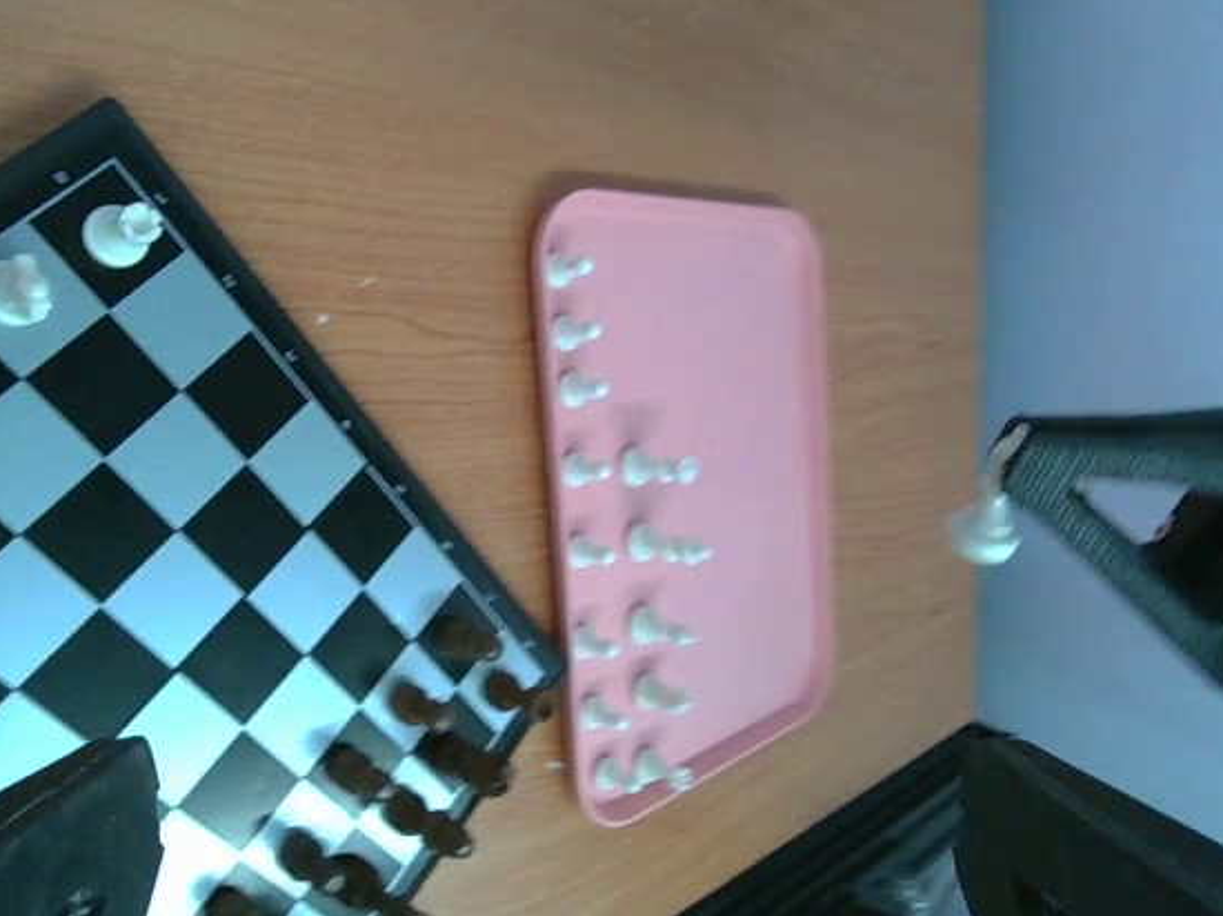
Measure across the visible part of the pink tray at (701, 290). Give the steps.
Physical size ≈ 30.8 cm
Edges: (675, 199), (699, 781)
Size in the image = sqrt((699 - 675)^2 + (781 - 199)^2) = 582 px
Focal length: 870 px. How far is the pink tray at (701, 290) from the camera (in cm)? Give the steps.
Depth = focal length * physical size / size in the image = 870 * 30.8 / 582 = 46.0 cm
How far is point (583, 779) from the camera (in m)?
0.41
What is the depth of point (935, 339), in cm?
65.6
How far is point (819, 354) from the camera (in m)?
0.53
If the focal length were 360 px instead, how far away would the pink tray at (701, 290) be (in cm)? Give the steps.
Depth = focal length * physical size / size in the image = 360 * 30.8 / 582 = 19.1 cm
